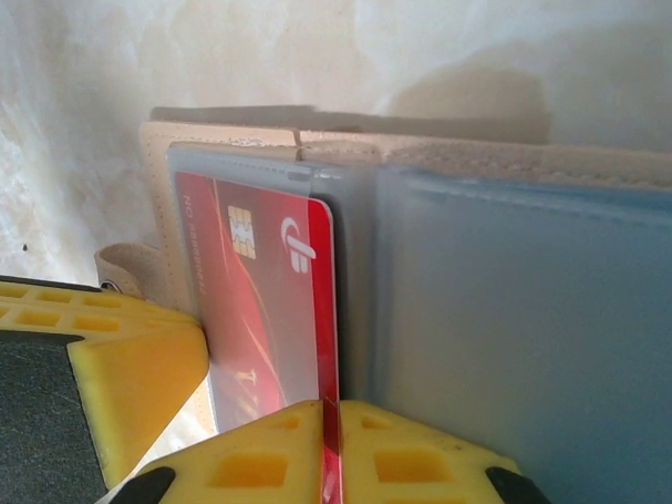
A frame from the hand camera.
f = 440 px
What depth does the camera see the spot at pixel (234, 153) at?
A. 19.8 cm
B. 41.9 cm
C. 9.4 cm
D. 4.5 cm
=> C. 9.4 cm
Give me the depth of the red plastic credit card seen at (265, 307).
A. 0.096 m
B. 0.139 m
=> A. 0.096 m
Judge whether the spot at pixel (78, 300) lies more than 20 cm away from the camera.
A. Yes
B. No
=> B. No
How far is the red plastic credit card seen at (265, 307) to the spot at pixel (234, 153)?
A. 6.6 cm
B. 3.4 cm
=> B. 3.4 cm
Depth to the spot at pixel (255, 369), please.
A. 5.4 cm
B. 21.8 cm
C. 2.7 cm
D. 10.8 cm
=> D. 10.8 cm
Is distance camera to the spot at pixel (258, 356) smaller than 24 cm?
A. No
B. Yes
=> B. Yes
